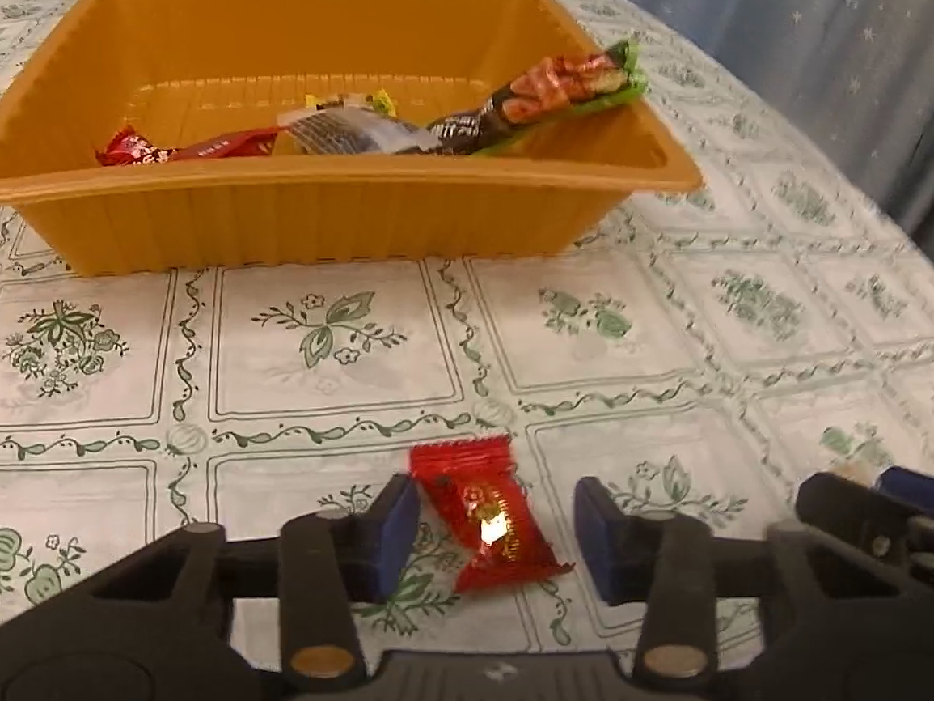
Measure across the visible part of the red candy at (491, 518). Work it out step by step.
Physical size ≈ 4.2 cm
Opposite edges: (463, 441), (515, 582)
Size in the image = √((515 − 463)² + (582 − 441)²) = 150 px
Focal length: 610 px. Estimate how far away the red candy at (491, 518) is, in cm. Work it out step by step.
Distance from the camera = focal length × physical size ÷ size in the image = 610 × 4.2 ÷ 150 = 17.1 cm
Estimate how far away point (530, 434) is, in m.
0.20
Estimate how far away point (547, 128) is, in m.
0.28
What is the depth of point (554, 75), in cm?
24.3
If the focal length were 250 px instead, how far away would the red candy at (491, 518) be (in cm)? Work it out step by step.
Distance from the camera = focal length × physical size ÷ size in the image = 250 × 4.2 ÷ 150 = 7.0 cm
